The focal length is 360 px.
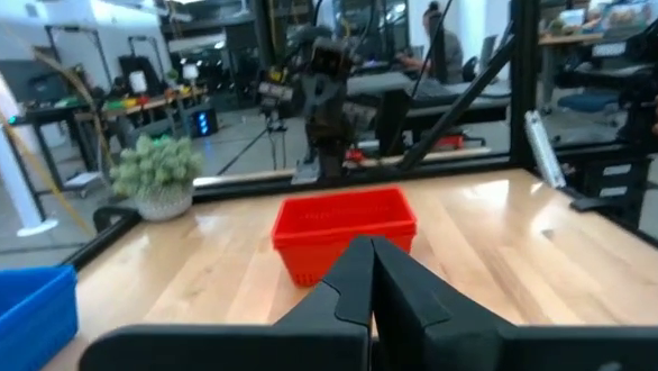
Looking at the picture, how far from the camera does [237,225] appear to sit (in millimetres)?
600

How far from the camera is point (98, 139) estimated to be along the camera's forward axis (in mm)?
3773

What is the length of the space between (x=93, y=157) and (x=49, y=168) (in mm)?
387

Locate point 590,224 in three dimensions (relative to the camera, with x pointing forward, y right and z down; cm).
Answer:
(45.1, 33.2, 4.9)

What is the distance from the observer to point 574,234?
0.43 m

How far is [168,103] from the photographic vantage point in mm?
4438

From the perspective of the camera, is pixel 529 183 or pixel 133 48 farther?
pixel 133 48

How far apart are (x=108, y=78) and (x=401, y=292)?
4.96 m

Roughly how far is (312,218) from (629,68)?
0.68 m

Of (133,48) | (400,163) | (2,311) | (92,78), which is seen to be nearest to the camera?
(2,311)

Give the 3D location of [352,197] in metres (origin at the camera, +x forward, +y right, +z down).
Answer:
(0.485, 0.031, 0.016)

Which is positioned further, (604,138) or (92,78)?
(92,78)

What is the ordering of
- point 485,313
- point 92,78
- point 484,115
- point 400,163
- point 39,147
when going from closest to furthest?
point 485,313, point 400,163, point 484,115, point 39,147, point 92,78

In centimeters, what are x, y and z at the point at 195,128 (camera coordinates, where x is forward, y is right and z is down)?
(461.2, -167.5, -71.1)

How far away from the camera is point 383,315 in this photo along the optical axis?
0.08 m

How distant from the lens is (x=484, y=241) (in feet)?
1.46

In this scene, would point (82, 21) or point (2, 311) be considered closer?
point (2, 311)

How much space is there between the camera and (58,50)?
3.83 meters

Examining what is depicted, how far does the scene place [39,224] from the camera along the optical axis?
3212 mm

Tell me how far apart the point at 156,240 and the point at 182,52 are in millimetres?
4551

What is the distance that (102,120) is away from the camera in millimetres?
3746

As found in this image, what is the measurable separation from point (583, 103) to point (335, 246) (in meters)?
3.79

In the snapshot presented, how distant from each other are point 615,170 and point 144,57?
4.93m
